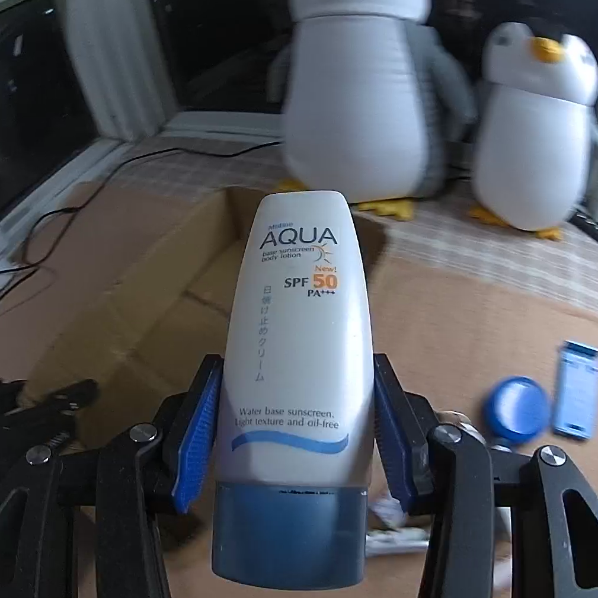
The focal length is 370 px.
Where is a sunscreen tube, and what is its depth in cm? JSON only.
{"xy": [297, 415], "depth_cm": 8.9}
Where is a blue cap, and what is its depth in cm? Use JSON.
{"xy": [517, 406], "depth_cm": 20.1}
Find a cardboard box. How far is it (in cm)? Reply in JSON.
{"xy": [142, 339], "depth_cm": 29.0}
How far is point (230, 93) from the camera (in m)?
0.53
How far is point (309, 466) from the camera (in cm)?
8.3
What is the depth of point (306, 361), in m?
0.10
